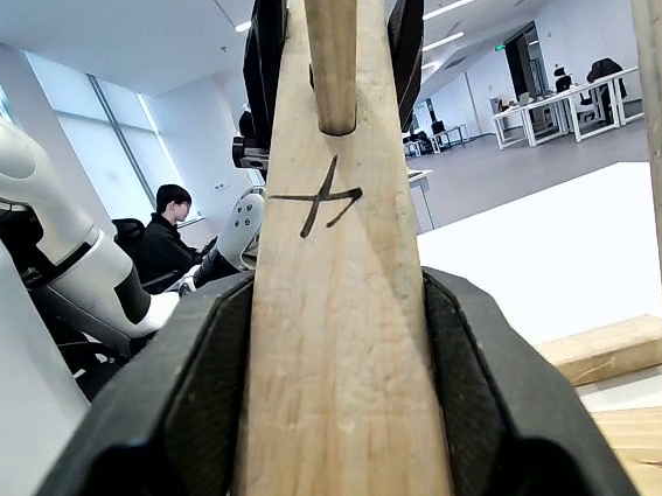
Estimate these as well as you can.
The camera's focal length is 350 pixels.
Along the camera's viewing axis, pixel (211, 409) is 7 centimeters out.
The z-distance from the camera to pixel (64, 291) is 34 centimeters.
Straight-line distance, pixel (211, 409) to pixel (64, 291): 35 centimeters.
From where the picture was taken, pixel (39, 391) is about 26 centimeters away.
